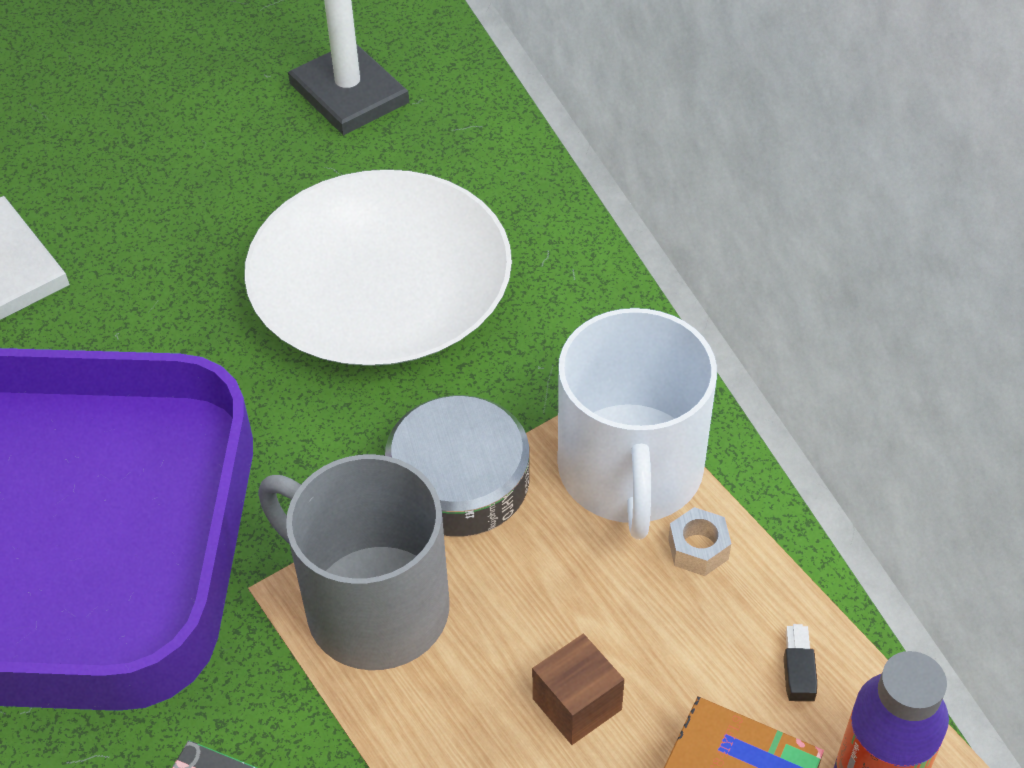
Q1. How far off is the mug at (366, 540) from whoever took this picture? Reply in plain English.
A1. The mug at (366, 540) lies at roughly 90.9 cm from the camera.

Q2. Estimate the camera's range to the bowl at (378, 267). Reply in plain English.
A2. The depth of the bowl at (378, 267) is 105.8 cm.

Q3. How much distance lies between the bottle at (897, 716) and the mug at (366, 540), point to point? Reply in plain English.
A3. The bottle at (897, 716) and the mug at (366, 540) sit about 32.1 cm from each other.

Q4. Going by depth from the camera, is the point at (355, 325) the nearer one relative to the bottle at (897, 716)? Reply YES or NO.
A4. NO

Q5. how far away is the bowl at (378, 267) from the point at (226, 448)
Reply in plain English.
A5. The bowl at (378, 267) lies at a distance from the point at (226, 448) of about 17.3 cm.

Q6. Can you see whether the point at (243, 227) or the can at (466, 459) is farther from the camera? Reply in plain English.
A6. Checking the point at (243, 227) against the can at (466, 459), the farther from the camera turns out to be the point at (243, 227).

